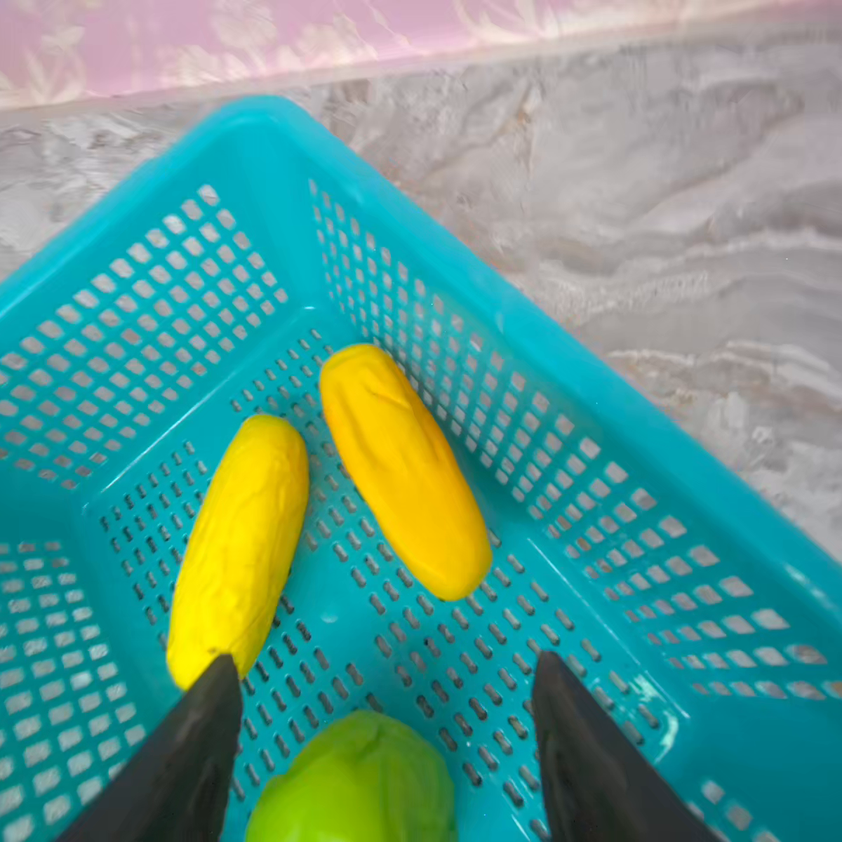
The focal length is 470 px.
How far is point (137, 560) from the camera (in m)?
0.277
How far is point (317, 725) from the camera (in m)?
0.232
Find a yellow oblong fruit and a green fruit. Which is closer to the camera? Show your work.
Yellow oblong fruit: pixel (394, 448), depth ≈ 22.1 cm
Green fruit: pixel (366, 787), depth ≈ 16.9 cm
Depths: 16.9 < 22.1
Closer to the camera: green fruit
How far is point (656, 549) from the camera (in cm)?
16.4
